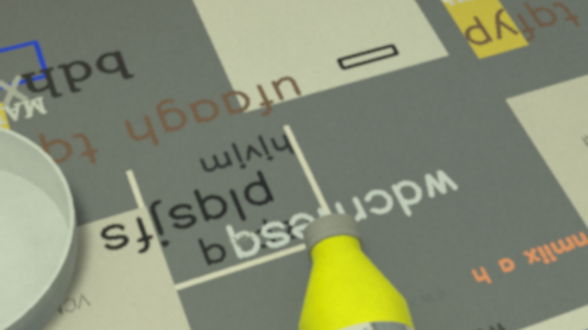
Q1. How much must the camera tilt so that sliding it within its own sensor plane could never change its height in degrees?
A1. 37 degrees

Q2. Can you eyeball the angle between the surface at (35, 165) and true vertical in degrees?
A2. 8 degrees

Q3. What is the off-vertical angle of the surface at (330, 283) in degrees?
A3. 56 degrees

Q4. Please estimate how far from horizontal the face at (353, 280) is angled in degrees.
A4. 23 degrees

